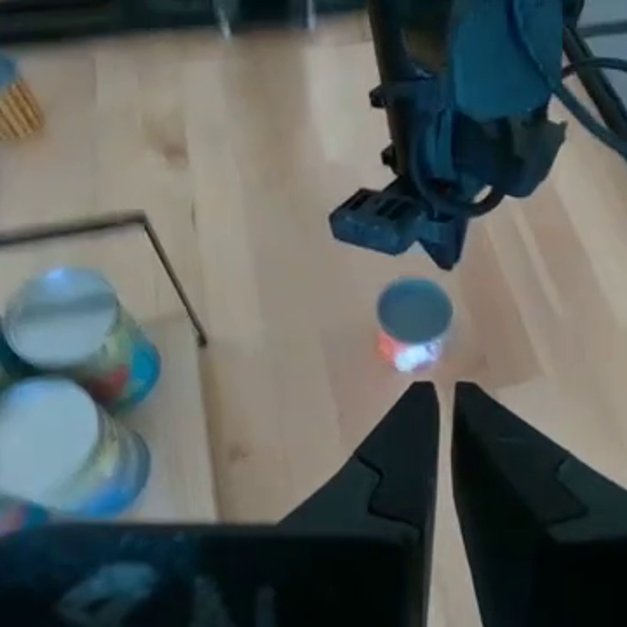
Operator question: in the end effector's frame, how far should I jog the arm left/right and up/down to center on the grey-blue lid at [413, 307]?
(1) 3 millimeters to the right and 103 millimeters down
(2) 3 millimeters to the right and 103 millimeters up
1
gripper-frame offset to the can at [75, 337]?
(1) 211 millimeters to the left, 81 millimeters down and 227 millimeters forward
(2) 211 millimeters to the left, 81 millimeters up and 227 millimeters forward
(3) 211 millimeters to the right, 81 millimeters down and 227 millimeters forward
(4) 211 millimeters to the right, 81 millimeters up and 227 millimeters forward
1
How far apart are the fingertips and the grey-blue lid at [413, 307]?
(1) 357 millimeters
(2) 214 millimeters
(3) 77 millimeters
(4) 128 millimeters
1
